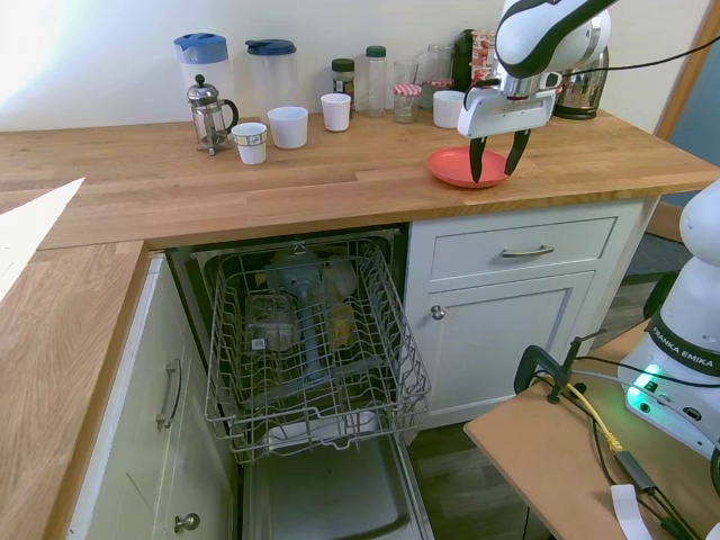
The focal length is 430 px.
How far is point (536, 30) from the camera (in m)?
0.577
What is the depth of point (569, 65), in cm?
65.0
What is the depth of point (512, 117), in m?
0.795
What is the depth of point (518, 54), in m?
0.605
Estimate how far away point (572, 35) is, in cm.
59.7
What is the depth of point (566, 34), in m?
0.566
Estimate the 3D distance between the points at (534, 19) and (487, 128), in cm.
22.5
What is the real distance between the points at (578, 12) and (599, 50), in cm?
13.8
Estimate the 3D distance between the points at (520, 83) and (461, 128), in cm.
11.7
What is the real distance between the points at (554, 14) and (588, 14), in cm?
4.3
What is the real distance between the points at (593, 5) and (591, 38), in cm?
11.0
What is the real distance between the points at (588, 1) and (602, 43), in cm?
13.9
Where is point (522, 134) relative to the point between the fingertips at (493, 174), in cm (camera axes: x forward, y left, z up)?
-4.5, -4.3, 6.8
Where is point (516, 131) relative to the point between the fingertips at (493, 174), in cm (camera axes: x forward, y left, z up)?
-3.4, -3.6, 7.9
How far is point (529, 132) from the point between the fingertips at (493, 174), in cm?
10.2
